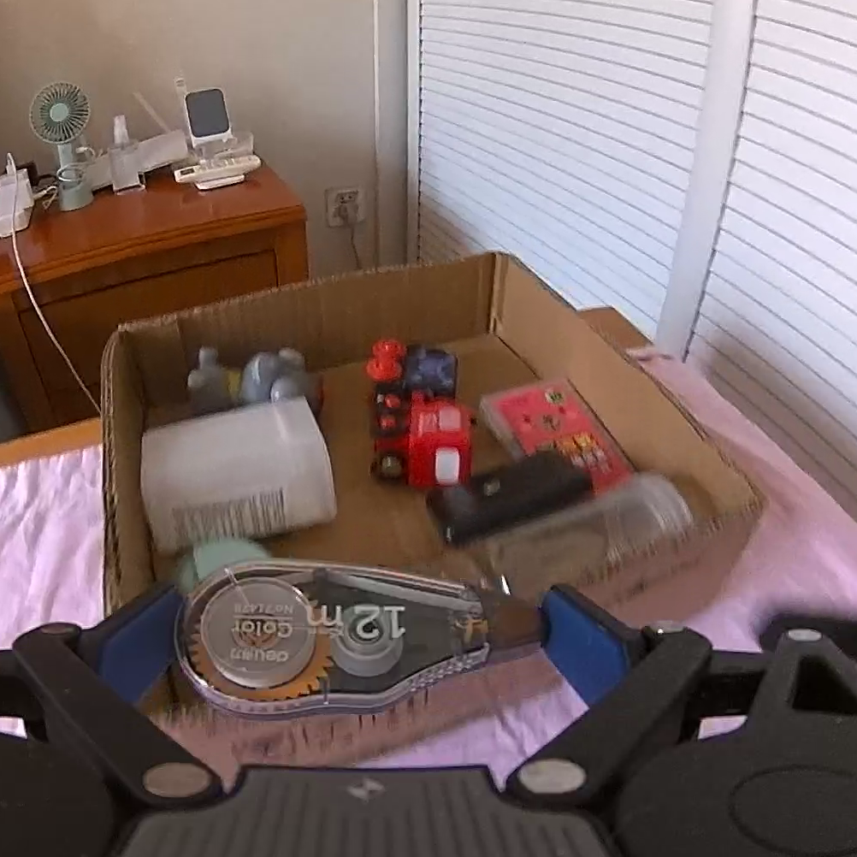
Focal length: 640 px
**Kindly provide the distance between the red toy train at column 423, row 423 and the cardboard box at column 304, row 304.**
Approximately 0.119 m

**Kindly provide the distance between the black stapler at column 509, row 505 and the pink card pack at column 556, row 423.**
Approximately 0.075 m

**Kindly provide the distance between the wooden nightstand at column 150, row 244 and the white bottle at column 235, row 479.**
Approximately 0.622 m

